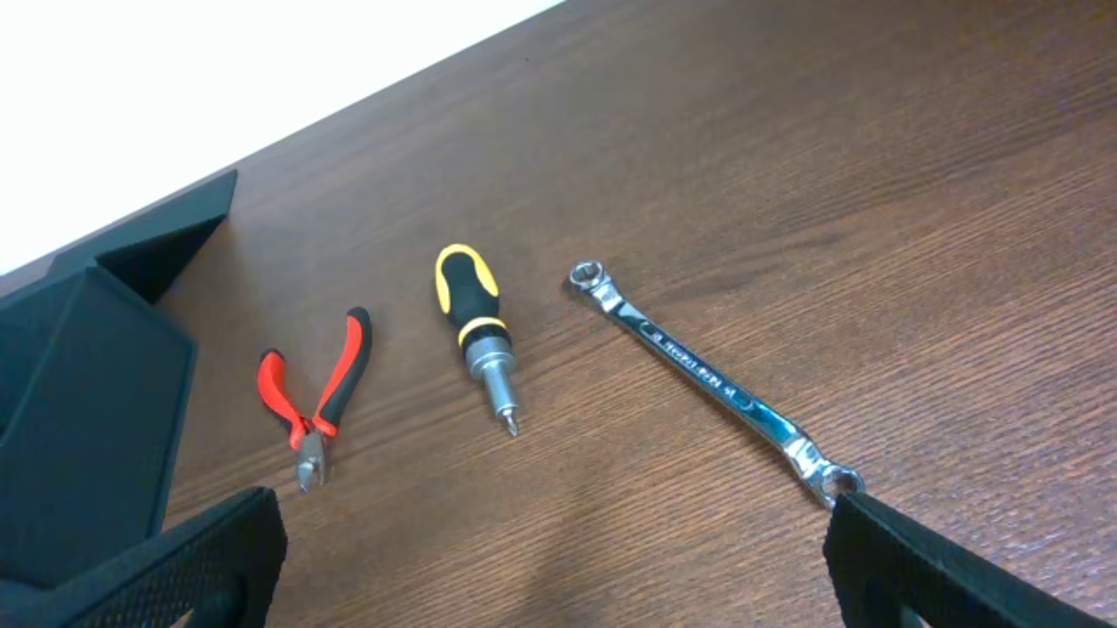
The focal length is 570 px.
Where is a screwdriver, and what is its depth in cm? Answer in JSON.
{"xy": [466, 288], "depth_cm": 29.0}
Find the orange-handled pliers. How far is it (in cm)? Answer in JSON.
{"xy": [311, 430], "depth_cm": 29.1}
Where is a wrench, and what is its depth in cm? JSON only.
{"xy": [828, 478], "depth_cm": 20.0}
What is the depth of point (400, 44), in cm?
54.7
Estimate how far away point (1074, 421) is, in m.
0.19
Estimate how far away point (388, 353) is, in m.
0.32
